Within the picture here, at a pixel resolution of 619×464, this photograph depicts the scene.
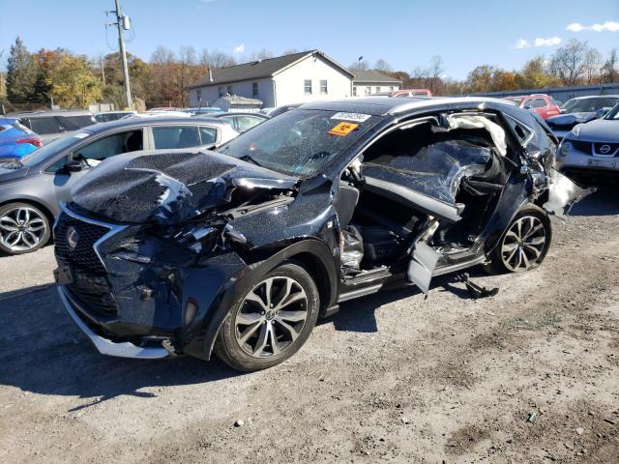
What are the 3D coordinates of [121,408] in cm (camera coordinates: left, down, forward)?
(122, 114, 305)

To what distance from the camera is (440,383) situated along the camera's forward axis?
329 centimetres

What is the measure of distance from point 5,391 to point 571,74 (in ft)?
306

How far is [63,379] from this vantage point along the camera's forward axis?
11.0ft

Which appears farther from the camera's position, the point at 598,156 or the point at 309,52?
the point at 309,52

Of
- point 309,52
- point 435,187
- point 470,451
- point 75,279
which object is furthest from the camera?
point 309,52

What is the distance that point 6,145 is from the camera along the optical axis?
462 inches

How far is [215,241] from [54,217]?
4493 millimetres

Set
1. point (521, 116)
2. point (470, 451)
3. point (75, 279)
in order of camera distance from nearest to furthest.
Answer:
point (470, 451) → point (75, 279) → point (521, 116)

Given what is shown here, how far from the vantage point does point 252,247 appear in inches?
119

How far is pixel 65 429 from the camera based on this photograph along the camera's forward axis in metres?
2.86

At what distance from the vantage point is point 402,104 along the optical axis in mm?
4180

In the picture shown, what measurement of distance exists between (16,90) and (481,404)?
229 ft

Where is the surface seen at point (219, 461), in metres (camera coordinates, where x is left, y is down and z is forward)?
(0.50, 1.26, 2.58)

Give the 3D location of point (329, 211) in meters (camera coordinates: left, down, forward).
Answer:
(-0.15, -0.15, 3.48)

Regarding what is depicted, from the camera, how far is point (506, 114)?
495cm

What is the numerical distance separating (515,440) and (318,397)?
3.95 ft

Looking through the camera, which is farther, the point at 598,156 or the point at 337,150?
the point at 598,156

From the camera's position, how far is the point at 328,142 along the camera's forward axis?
154 inches

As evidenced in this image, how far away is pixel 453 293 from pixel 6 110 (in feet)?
188

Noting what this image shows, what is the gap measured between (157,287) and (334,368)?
141 centimetres

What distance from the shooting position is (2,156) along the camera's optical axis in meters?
11.2

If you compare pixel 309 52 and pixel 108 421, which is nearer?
pixel 108 421
